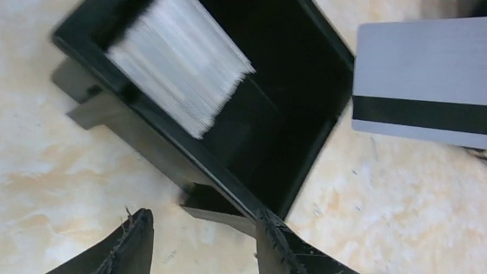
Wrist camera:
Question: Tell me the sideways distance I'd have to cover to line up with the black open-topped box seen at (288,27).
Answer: The left-right offset of the black open-topped box seen at (288,27) with respect to the end effector is 0.049 m to the right.

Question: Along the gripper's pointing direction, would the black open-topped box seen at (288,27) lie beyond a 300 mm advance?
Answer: Nope.

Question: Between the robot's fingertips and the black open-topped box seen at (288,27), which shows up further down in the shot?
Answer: In the shot, the robot's fingertips appear further down.

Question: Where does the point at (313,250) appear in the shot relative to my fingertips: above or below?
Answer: In the shot, the point at (313,250) is below the fingertips.

